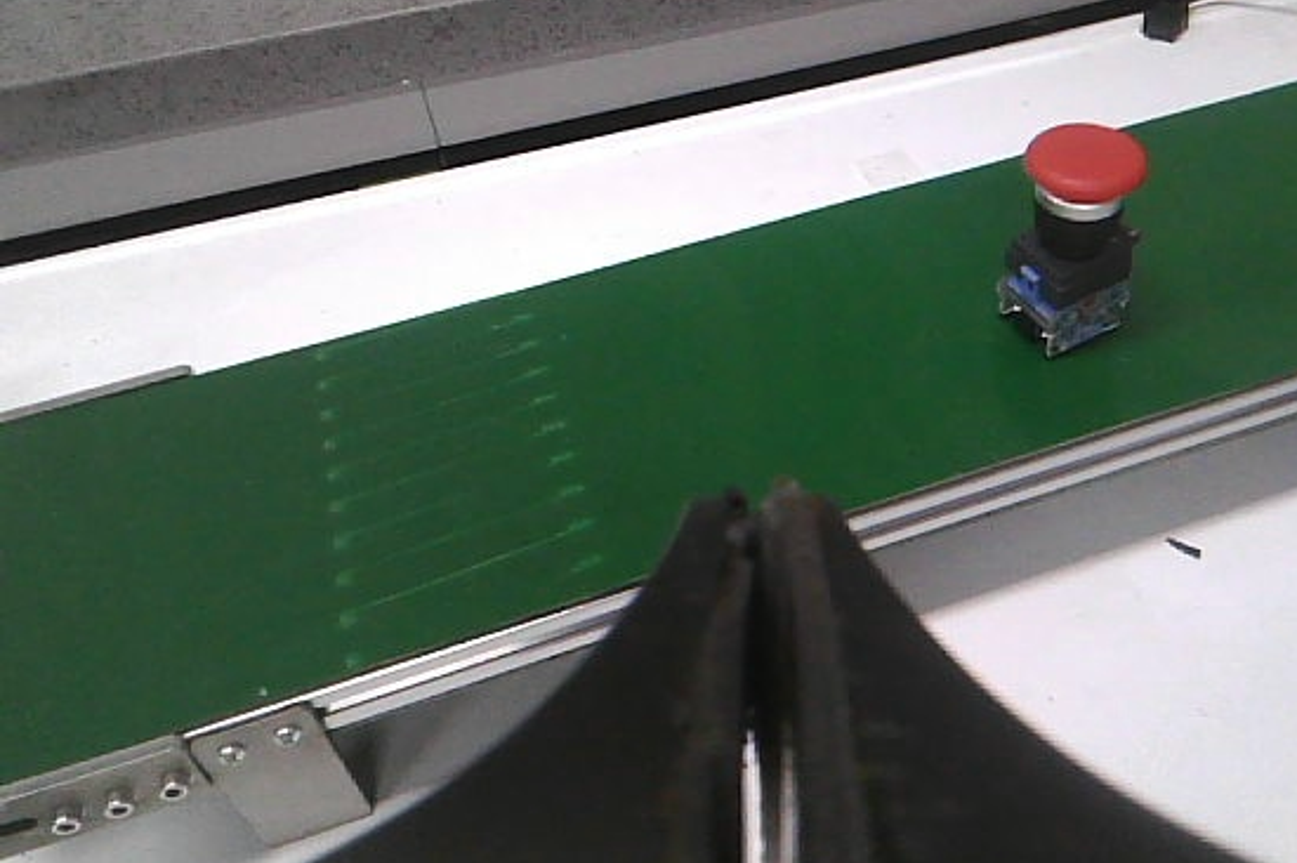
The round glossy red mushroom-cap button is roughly 36 mm across.
